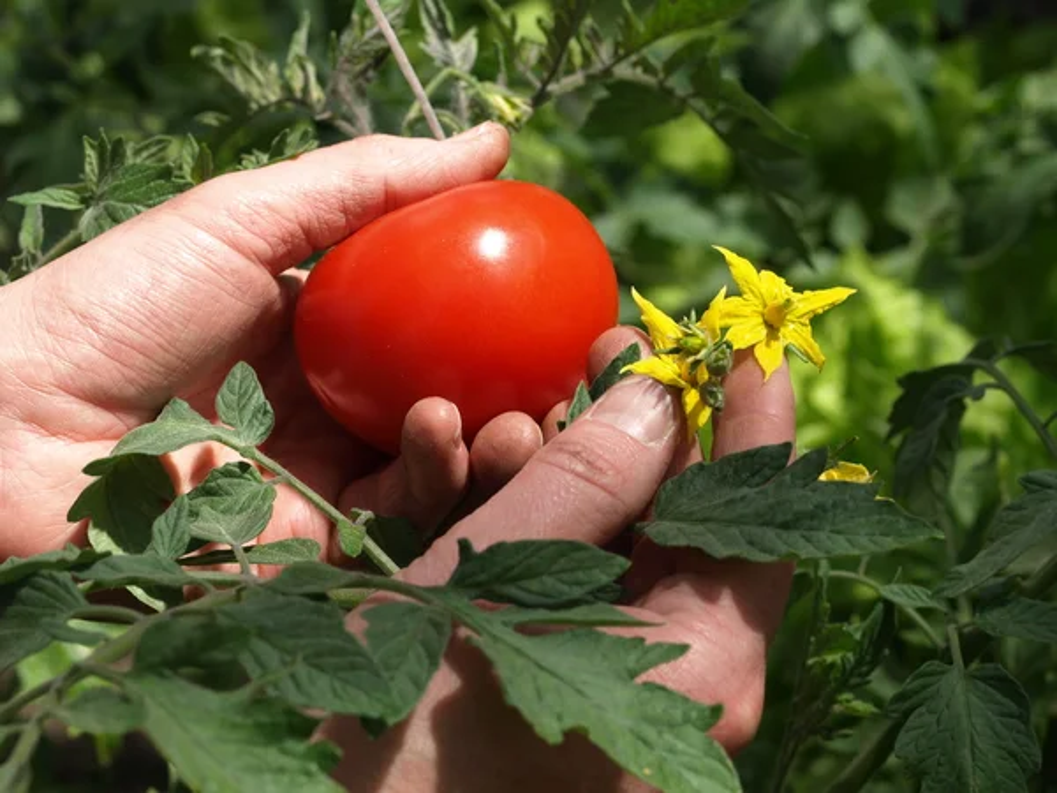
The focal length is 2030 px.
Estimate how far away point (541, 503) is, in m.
0.396
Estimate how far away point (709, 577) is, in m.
0.402
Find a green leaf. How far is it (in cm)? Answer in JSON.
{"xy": [777, 511], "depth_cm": 37.0}
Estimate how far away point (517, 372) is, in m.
0.440
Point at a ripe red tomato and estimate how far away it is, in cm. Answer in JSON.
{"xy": [457, 309], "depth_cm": 43.3}
